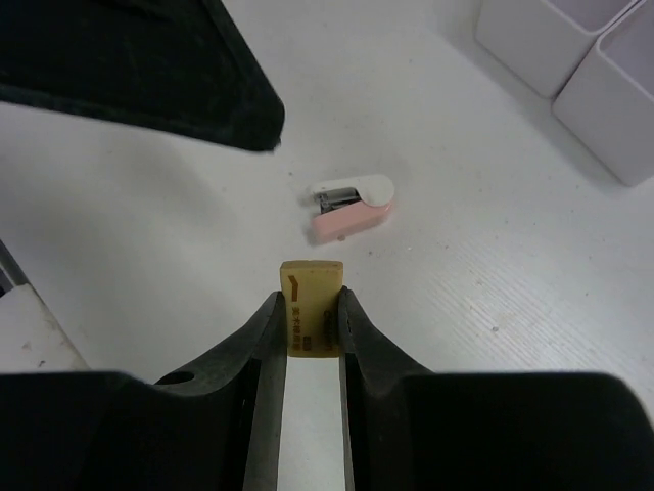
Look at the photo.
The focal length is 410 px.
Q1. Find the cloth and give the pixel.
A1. I don't see the cloth anywhere in the frame.

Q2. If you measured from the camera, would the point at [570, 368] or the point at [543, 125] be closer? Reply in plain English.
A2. The point at [570, 368], I think.

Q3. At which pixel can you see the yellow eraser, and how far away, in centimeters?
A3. [311, 305], 12cm

